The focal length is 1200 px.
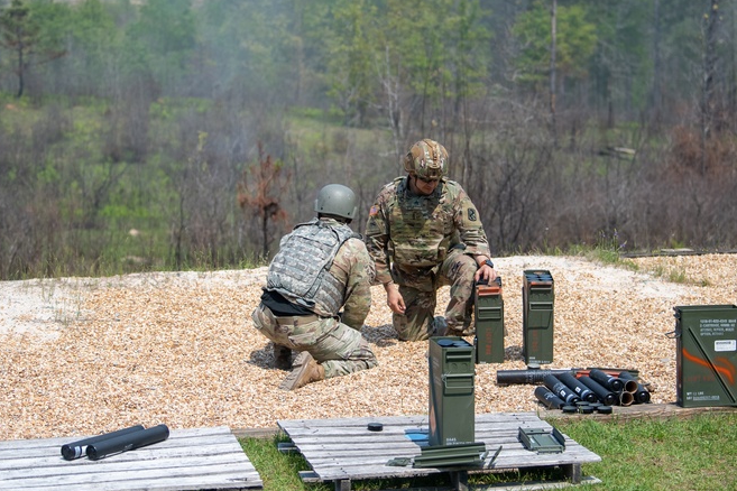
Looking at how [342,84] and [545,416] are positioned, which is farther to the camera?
[342,84]

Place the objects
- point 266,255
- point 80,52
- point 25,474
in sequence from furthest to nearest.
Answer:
point 80,52 → point 266,255 → point 25,474

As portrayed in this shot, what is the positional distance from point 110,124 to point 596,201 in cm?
1793

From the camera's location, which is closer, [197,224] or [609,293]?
[609,293]

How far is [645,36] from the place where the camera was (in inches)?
2307

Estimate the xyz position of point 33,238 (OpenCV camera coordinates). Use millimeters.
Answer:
(-4476, -97, 15976)

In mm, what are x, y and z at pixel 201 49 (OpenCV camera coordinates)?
(-6939, -8125, 49542)

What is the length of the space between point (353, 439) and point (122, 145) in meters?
23.8

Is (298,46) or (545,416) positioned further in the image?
(298,46)

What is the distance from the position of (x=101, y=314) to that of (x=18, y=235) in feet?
17.2

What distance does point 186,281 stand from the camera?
40.3 ft

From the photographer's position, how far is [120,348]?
9911 millimetres

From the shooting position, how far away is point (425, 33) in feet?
141

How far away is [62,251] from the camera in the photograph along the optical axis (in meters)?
15.9

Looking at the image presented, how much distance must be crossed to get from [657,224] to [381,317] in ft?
25.8

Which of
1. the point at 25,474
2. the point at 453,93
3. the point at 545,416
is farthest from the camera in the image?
the point at 453,93

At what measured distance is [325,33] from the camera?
158 ft

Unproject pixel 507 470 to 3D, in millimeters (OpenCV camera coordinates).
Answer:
(818, 1321, 7147)

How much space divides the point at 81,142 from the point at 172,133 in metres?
2.88

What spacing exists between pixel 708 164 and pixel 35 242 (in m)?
13.9

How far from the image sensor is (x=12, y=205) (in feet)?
62.9

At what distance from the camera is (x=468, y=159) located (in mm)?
16666

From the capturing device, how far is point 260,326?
29.6 ft
